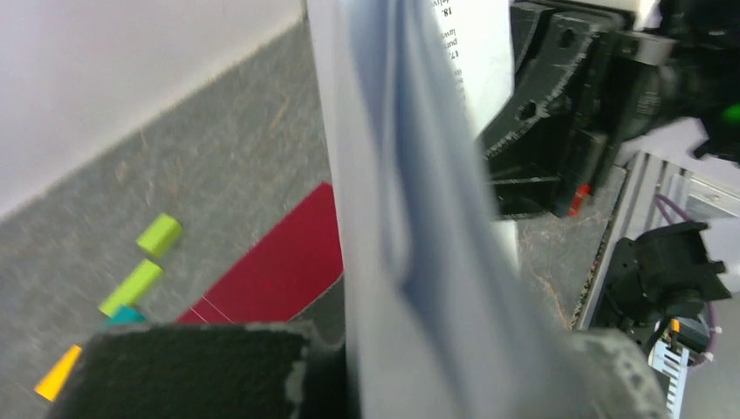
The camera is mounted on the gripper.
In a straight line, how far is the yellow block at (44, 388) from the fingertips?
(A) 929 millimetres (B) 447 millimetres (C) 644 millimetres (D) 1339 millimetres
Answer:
(B)
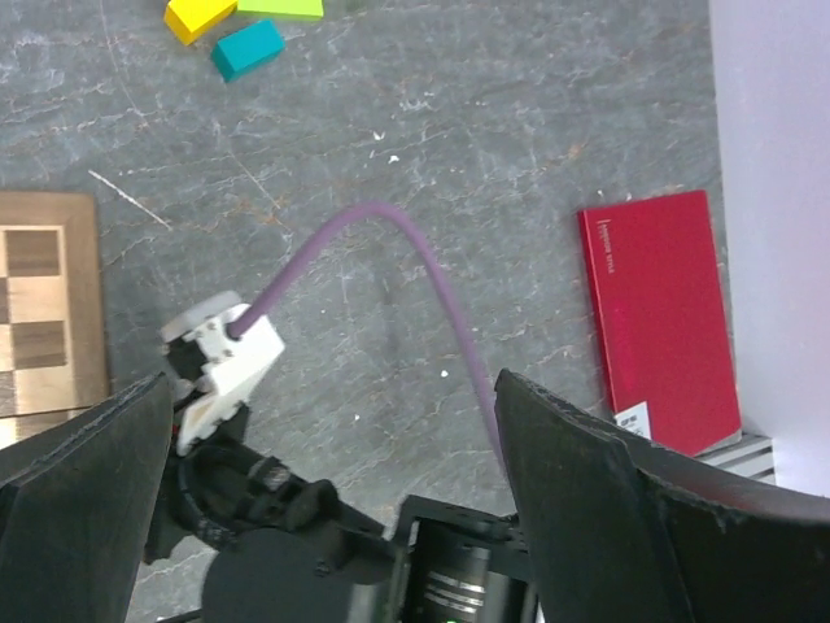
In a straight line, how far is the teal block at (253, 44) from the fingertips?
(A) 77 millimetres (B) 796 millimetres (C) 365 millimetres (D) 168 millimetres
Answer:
(C)
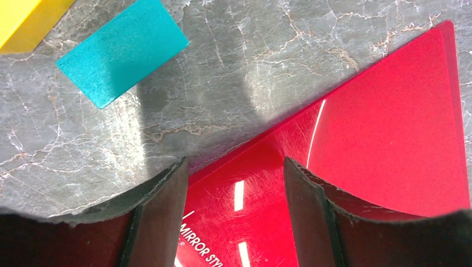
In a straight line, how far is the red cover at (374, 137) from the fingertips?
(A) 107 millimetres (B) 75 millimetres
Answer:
(A)
